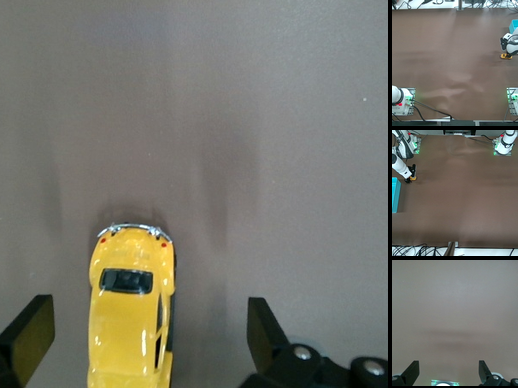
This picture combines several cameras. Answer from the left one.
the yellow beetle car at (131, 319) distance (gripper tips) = 1.3 centimetres.
